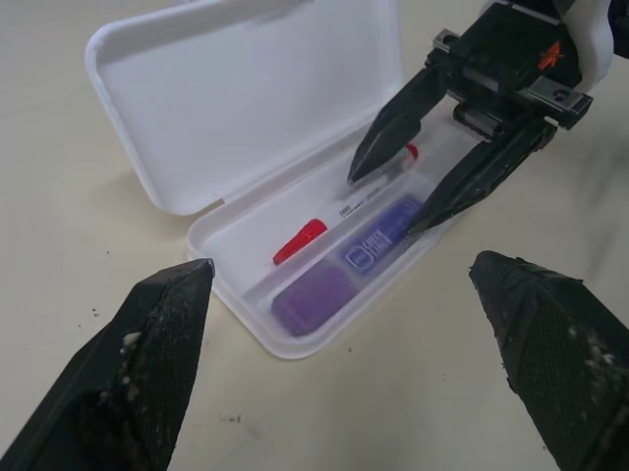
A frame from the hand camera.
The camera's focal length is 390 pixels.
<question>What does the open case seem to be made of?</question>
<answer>It seems to be made of white plastic.</answer>
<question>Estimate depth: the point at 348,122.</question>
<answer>26.5 cm</answer>
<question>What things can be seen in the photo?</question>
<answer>Open case, marker, purple-and-blue object, robot grippers, table</answer>
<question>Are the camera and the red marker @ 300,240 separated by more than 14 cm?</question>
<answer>yes</answer>
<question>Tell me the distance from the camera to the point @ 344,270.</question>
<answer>19.6 cm</answer>
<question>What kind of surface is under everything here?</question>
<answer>It is a plain, pale cream tabletop with a few small dark specks on it.</answer>
